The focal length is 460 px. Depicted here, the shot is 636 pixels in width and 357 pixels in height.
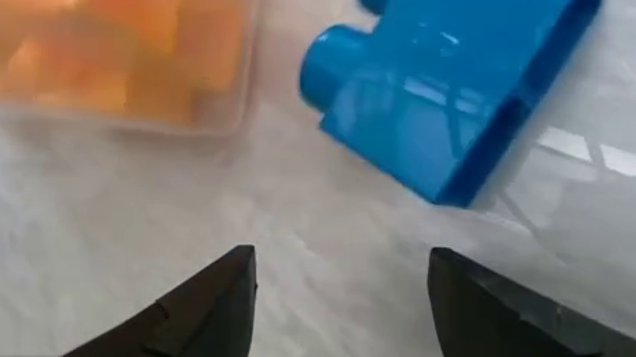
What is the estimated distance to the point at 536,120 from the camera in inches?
4.89

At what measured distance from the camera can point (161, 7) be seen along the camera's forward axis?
5.60 inches

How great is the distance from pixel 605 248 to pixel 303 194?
9.1cm

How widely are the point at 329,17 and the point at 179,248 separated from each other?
0.11 metres

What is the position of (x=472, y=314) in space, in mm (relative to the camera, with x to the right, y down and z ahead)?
(30, 26, 88)

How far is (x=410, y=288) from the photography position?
0.455 feet

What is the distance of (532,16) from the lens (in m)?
0.10

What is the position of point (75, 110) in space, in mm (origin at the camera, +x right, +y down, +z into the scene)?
(-84, -24, 155)

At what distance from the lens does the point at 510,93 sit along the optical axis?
3.88 inches

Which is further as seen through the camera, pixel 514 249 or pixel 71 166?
pixel 71 166

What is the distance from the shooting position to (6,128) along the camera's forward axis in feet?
0.94

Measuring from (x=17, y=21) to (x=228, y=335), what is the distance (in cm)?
10.3

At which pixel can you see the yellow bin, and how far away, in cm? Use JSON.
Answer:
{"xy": [68, 35], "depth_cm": 12.8}

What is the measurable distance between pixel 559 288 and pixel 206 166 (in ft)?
0.44

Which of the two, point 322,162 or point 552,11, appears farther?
point 322,162

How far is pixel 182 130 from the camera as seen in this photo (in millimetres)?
180

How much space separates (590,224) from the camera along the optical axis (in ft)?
0.38

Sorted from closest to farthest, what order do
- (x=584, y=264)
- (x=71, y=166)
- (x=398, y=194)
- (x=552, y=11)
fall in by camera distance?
1. (x=552, y=11)
2. (x=584, y=264)
3. (x=398, y=194)
4. (x=71, y=166)
